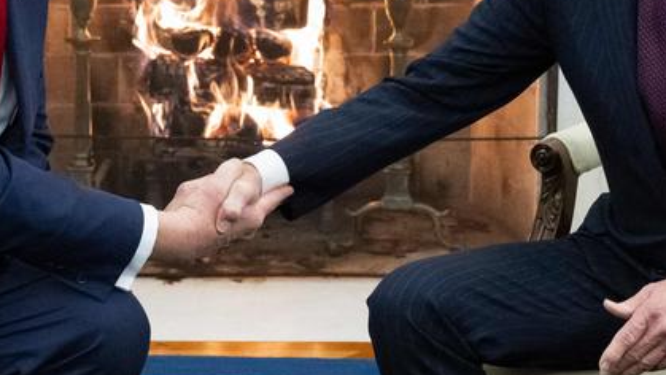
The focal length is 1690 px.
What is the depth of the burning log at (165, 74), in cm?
424.6
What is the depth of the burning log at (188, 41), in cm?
421.1
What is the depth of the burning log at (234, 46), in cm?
421.5
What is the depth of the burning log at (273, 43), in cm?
421.1
